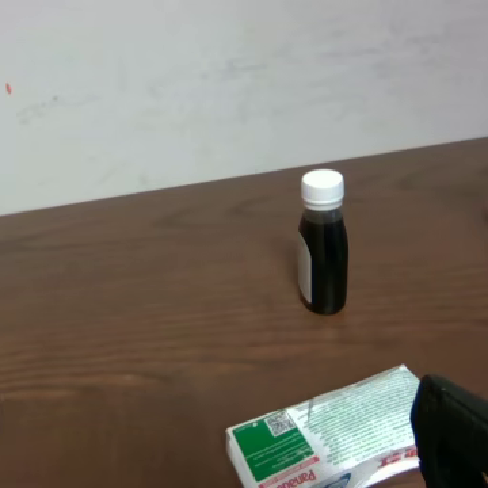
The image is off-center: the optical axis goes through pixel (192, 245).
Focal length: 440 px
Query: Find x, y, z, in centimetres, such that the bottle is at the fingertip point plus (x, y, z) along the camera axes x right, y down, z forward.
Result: (9.9, -3.1, 23.4)
